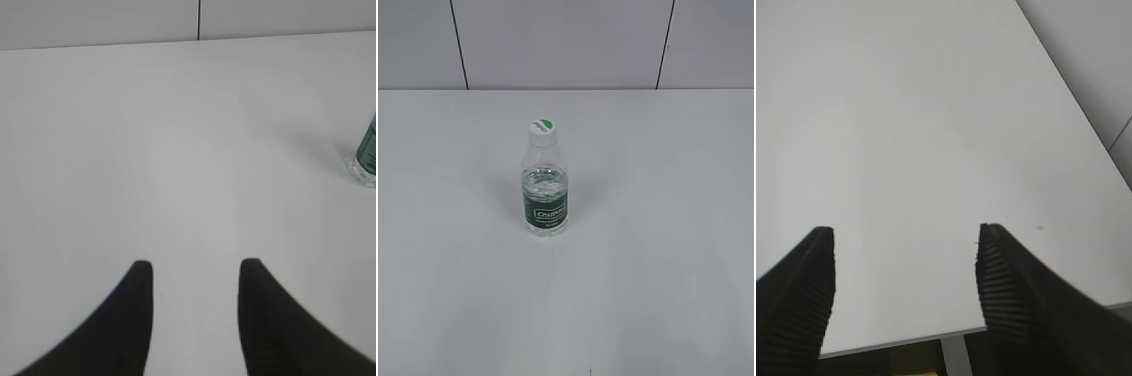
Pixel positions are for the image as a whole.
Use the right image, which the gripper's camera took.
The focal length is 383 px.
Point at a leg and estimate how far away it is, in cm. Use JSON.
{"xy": [953, 355], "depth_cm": 39.3}
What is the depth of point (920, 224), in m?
0.386
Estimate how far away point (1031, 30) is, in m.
0.579
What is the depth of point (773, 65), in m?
0.517
